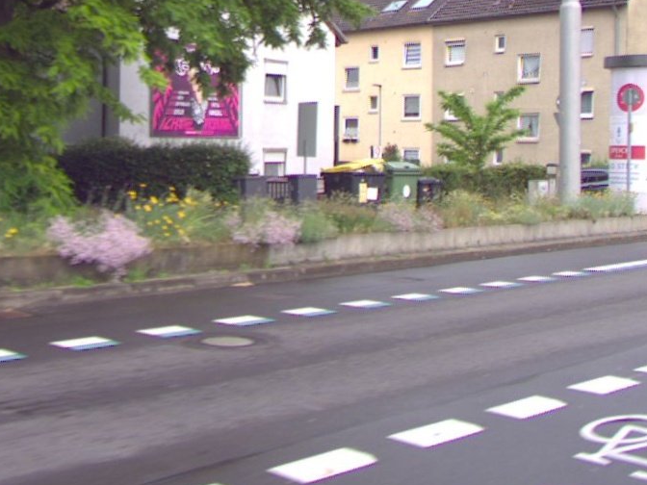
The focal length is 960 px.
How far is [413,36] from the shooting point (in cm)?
5135

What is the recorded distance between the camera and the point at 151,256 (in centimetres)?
1206

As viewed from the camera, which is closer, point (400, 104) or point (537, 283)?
point (537, 283)

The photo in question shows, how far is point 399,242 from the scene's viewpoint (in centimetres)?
1620

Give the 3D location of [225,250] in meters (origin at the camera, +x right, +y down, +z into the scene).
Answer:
(-1.35, 0.11, 13.11)

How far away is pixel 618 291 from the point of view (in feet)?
41.8

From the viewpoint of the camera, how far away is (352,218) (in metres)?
15.8

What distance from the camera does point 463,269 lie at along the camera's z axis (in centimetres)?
1473

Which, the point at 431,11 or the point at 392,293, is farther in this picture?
the point at 431,11

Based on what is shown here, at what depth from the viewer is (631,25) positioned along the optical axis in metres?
44.1

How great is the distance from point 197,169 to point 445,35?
32453 mm

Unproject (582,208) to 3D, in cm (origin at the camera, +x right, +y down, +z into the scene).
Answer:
(537, -75, 2190)

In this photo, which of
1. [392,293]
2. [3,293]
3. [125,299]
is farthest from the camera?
[392,293]

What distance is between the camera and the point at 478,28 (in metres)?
48.9

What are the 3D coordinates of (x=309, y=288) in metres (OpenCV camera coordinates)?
(-0.21, 0.54, 12.19)

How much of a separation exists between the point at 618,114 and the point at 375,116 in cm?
2795

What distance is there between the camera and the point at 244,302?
10.9 m

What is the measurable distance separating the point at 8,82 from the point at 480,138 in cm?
1578

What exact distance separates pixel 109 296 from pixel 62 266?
0.71 m

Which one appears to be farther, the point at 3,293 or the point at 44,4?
the point at 44,4

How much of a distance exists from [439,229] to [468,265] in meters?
1.66

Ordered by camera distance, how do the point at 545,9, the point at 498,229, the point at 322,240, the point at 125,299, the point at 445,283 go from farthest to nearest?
the point at 545,9 → the point at 498,229 → the point at 322,240 → the point at 445,283 → the point at 125,299

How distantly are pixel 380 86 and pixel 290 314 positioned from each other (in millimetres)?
43970
